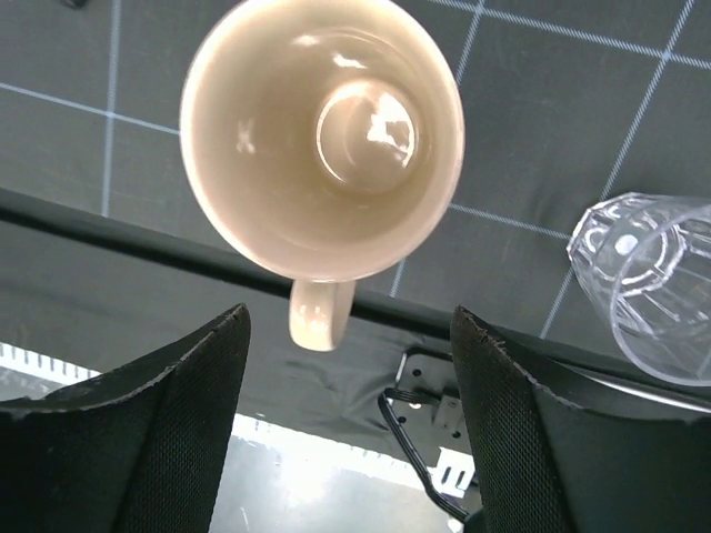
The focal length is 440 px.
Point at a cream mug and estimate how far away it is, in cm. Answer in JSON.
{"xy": [322, 117], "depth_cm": 25.8}
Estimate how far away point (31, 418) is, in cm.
5.1
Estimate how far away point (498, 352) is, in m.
0.10
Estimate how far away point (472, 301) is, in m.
0.29
